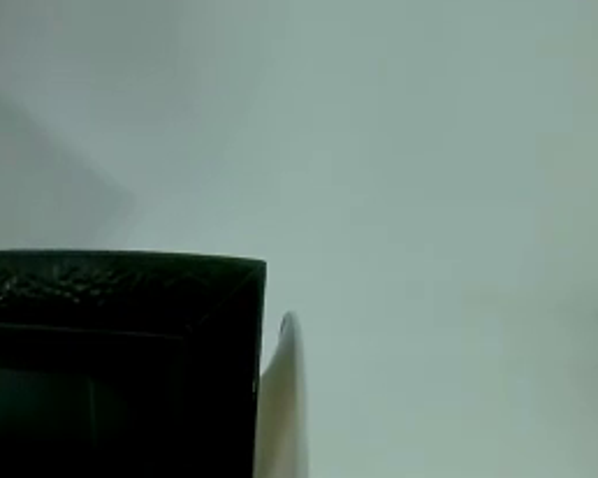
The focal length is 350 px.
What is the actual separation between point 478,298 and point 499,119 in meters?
0.578

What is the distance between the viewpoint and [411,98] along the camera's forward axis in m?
0.484

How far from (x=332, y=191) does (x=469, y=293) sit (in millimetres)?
528

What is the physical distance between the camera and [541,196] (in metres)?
0.596

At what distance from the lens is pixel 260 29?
1.372 ft

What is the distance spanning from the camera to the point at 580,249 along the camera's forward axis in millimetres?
700

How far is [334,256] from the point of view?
2.600 feet

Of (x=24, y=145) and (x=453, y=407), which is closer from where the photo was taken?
(x=24, y=145)

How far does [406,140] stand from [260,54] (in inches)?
9.49

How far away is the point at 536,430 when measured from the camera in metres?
0.799

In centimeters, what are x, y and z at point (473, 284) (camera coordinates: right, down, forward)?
(45.2, 9.8, 86.0)

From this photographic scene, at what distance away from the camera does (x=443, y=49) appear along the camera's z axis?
425mm

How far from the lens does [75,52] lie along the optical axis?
0.421 m

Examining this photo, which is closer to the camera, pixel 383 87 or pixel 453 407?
pixel 383 87

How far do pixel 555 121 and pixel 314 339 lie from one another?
0.681 metres

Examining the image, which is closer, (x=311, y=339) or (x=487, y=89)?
(x=487, y=89)

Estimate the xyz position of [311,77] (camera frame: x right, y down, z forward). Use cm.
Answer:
(1.7, -21.2, 46.9)

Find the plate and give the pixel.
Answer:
(276, 423)
